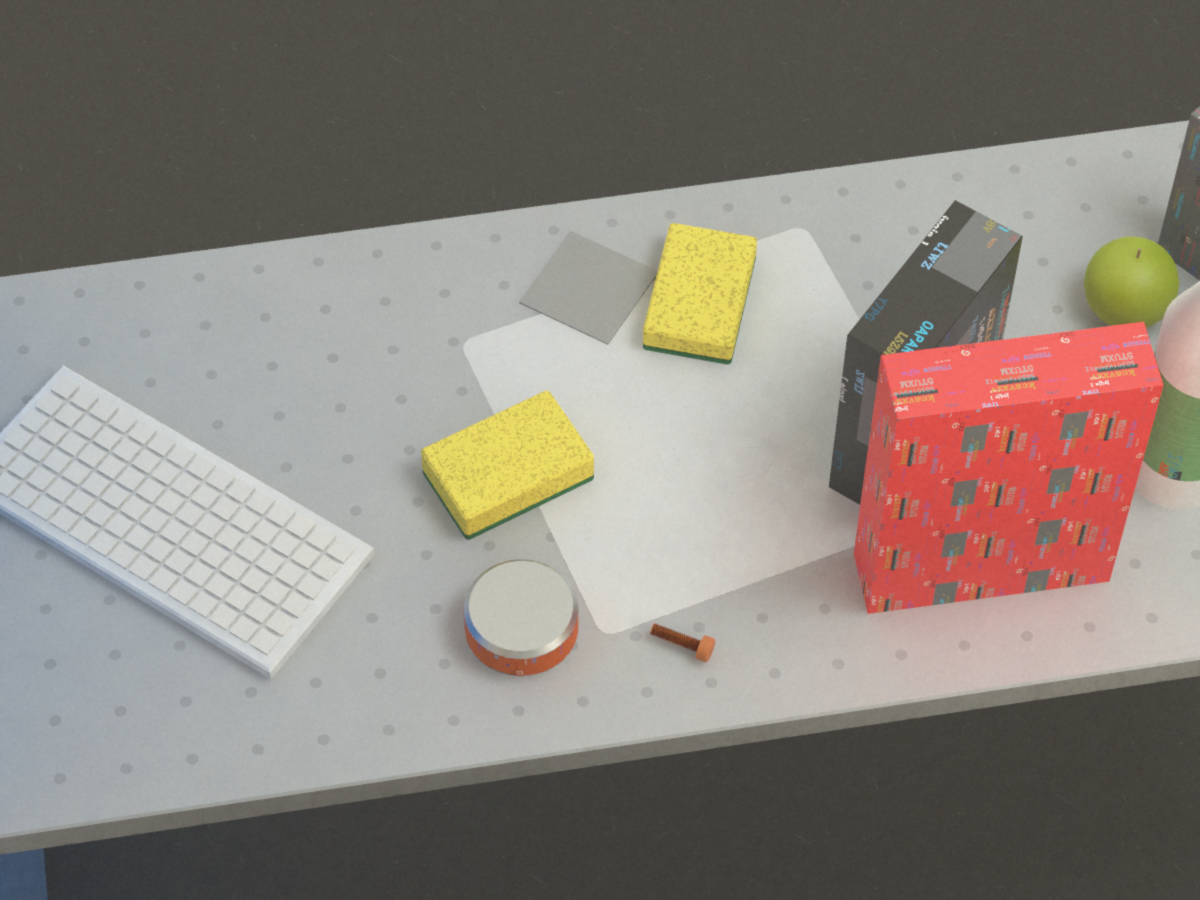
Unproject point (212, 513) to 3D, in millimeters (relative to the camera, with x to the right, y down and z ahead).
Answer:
(-294, 48, 2398)

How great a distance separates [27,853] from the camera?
277.9cm

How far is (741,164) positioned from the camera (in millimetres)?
3376

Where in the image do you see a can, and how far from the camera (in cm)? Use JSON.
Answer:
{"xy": [521, 617], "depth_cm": 232.5}

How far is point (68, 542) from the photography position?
7.818 ft

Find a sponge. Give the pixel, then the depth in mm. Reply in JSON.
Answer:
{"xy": [507, 464], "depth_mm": 2401}

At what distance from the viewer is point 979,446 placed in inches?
86.34

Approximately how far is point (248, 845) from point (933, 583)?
2.840 feet

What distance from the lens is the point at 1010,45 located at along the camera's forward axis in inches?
136.58

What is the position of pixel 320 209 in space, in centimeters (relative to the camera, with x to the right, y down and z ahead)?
(-29.6, -25.5, 334.0)

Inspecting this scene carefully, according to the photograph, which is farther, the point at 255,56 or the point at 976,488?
the point at 255,56

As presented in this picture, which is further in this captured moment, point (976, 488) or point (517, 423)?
point (517, 423)

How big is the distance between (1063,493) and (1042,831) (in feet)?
2.489

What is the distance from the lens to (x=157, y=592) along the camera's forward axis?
235.9 centimetres

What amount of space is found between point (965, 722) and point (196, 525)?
92.1 cm

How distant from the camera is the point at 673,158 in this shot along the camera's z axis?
11.090ft

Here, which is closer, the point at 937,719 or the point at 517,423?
the point at 517,423

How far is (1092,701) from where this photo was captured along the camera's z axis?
9.912 feet

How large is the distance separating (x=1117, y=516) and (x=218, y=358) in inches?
28.16
